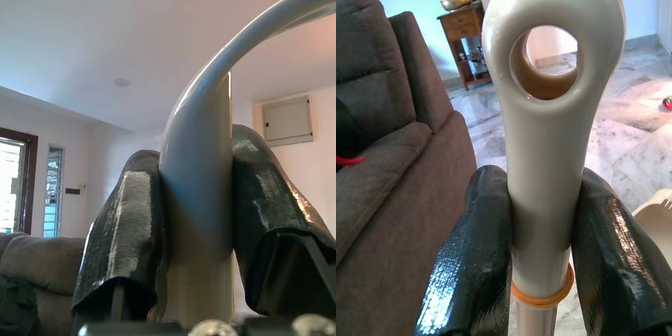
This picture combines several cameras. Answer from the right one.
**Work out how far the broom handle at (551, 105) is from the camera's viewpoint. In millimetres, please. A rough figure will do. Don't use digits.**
Sixty millimetres

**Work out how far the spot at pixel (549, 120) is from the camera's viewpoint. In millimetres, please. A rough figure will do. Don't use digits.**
Sixty millimetres

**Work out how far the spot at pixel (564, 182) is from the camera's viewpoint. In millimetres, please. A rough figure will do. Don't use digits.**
Seventy-one millimetres

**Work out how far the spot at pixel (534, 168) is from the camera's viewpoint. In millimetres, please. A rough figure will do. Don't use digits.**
Sixty-nine millimetres

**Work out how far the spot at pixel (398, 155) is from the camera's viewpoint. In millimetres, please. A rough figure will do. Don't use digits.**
Eight hundred fourteen millimetres

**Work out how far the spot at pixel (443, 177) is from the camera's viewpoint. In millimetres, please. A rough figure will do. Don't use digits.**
Nine hundred sixty-three millimetres

